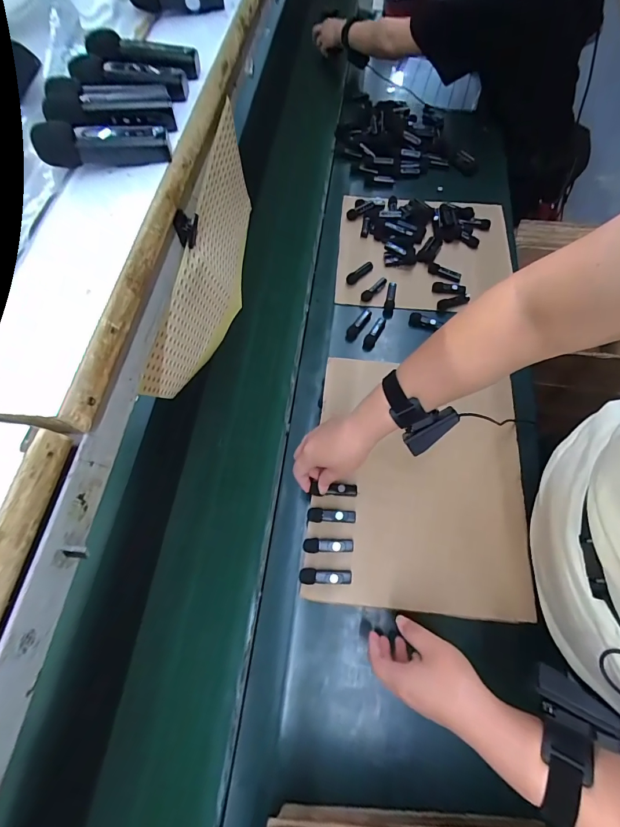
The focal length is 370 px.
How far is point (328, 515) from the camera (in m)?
0.50
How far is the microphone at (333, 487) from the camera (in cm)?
51.7
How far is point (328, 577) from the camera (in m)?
0.47
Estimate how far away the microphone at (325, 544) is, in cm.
49.1
